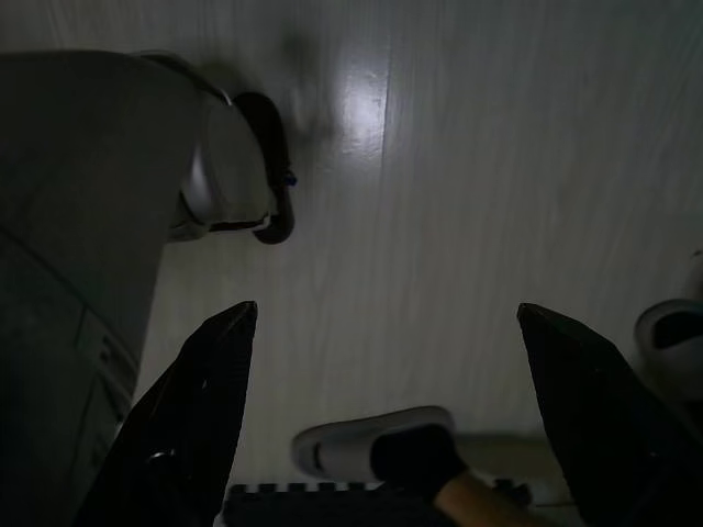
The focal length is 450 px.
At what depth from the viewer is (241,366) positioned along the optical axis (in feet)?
0.308

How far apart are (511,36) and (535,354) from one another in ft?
1.645

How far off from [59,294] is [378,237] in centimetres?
51.7

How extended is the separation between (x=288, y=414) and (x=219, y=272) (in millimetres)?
256

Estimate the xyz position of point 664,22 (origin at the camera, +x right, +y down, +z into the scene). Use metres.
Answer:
(0.346, -0.260, 0.493)

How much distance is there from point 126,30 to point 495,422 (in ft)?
2.437

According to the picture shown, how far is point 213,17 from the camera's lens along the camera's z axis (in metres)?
0.495

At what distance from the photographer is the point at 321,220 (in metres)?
0.598

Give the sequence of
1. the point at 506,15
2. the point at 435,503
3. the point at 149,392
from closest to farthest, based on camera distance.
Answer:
the point at 149,392, the point at 506,15, the point at 435,503

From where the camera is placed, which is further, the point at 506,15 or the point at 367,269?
the point at 367,269

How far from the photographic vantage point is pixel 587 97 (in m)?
0.530

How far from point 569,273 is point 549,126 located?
20.9 centimetres

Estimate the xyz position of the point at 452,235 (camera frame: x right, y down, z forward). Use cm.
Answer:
(13.6, -3.0, 60.4)

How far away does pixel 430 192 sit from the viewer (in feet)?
1.906

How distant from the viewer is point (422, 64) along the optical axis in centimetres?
51.6

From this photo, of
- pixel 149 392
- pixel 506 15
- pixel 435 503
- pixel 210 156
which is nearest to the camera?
pixel 149 392

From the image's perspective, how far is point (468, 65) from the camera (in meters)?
0.515

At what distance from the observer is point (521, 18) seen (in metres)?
0.492

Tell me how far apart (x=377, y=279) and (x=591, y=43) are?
15.04 inches

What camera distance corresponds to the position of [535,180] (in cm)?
57.3

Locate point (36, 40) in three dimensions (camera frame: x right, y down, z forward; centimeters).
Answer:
(-34.9, -24.2, 49.6)

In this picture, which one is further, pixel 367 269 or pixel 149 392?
pixel 367 269

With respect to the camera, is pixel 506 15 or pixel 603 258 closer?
pixel 506 15
